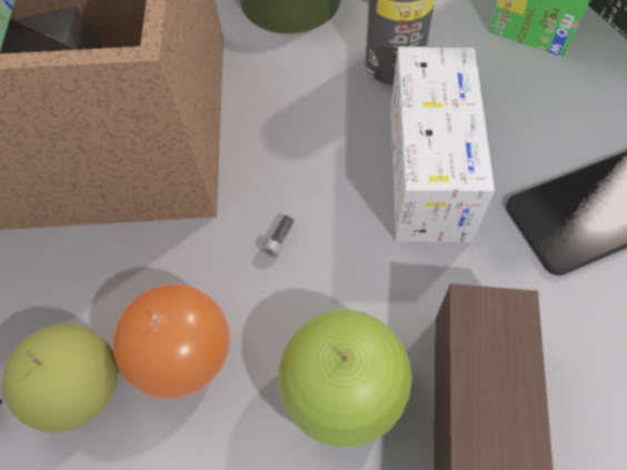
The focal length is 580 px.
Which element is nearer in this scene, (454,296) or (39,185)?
(454,296)

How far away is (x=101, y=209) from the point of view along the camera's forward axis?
0.45m

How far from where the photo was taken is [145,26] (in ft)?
1.07

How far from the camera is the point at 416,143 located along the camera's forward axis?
1.310 feet

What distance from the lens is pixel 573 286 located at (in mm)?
425

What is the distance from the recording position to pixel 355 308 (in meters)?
0.42

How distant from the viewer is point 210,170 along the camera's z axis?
0.45 metres

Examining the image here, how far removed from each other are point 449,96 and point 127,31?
30.6 centimetres

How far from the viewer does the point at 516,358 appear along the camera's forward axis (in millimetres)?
337

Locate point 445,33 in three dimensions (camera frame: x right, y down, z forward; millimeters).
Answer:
(126, -193, 551)

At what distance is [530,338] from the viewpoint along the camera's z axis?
1.122 ft

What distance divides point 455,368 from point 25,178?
0.31 m

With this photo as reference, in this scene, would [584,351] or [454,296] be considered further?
[584,351]

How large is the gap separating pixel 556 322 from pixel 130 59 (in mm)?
330

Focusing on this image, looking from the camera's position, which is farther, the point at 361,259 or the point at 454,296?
the point at 361,259

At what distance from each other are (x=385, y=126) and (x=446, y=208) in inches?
5.09

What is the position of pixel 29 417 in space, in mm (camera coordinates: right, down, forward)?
(-167, 108, 349)

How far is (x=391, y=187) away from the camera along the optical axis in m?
0.47

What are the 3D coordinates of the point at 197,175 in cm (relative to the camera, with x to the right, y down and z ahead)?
(-8.2, -4.2, 41.2)

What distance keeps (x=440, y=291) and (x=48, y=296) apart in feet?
0.95
